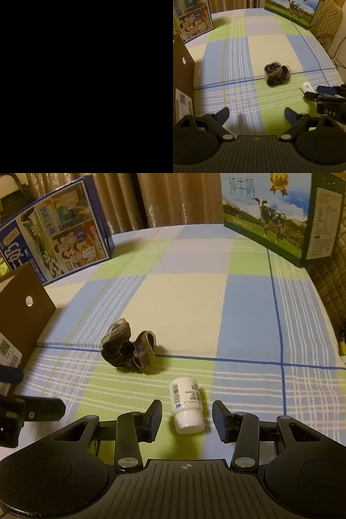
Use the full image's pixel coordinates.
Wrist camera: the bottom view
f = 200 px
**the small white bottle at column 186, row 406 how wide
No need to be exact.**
1 inch

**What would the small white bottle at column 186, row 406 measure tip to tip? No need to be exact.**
2 inches

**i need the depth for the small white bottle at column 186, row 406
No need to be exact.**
7 inches

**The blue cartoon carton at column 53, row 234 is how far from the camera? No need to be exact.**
12 inches

